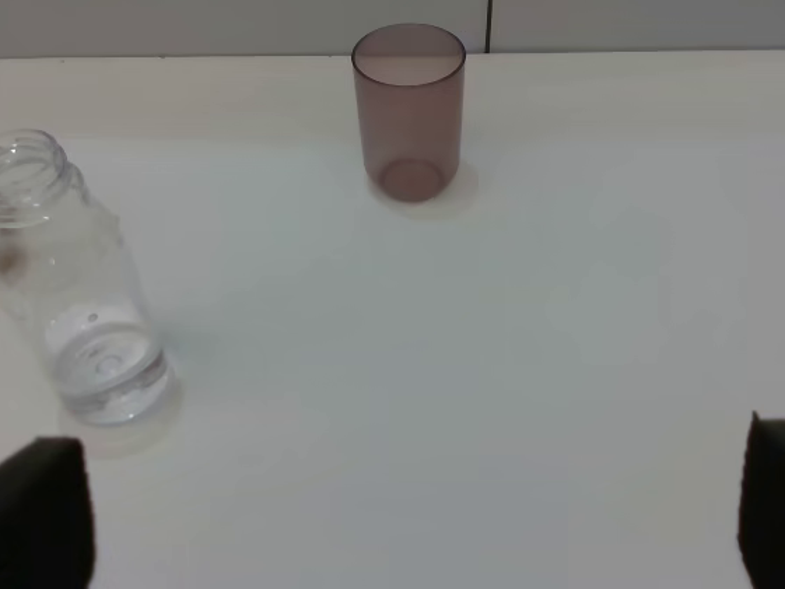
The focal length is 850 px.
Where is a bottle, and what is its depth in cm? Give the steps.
Position in the image: (65, 280)
Edges: (1, 303), (130, 255)
Size in pixels = √((130 - 1)² + (303 - 255)²) = 138 px
Physical size ≈ 6.1 cm
Distance from the camera = focal length × physical size / size in pixels = 850 × 6.1 / 138 = 37.6 cm
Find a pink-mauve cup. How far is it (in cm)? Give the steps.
Position in the image: (409, 112)
Edges: (409, 24), (409, 202)
Size in pixels = 202 - 24 = 178 px
Physical size ≈ 11.1 cm
Distance from the camera = focal length × physical size / size in pixels = 850 × 11.1 / 178 = 53.0 cm
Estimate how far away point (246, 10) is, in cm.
66.6
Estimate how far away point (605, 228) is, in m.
0.54
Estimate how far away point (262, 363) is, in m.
0.47
